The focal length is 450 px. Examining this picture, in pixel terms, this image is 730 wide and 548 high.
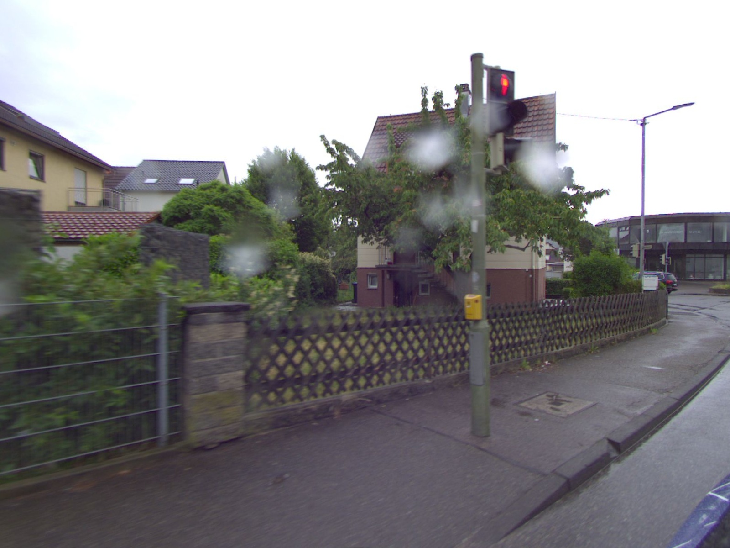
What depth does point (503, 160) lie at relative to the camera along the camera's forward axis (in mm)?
3926

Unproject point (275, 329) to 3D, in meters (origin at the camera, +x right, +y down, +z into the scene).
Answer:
(-1.83, 1.09, 9.27)

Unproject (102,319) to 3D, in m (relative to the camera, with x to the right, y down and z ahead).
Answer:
(-1.90, 0.32, 3.26)

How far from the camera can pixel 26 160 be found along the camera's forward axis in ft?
66.3

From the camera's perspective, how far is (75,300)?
3364mm

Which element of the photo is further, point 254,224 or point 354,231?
point 254,224

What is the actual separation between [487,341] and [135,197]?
32843 millimetres

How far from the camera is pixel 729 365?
7329 mm

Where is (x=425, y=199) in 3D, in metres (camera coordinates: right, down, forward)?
(1.63, -1.91, 12.09)

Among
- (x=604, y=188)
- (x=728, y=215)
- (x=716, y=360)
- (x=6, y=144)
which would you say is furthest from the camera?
(x=728, y=215)

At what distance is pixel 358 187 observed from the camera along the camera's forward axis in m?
14.8

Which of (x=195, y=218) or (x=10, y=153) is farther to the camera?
(x=10, y=153)

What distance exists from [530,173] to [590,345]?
5704 mm

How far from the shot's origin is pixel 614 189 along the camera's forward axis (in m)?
11.2

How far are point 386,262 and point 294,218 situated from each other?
8347mm

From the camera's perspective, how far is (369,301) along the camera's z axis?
19.6 meters

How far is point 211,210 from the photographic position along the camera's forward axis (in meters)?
15.0

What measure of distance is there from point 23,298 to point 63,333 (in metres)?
0.34

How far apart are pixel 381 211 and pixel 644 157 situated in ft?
46.1

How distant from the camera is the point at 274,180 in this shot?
25871 millimetres

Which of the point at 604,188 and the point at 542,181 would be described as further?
the point at 542,181

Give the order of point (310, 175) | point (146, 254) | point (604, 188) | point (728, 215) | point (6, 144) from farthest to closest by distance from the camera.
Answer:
point (728, 215) → point (310, 175) → point (6, 144) → point (604, 188) → point (146, 254)

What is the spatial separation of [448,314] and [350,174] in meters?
4.98
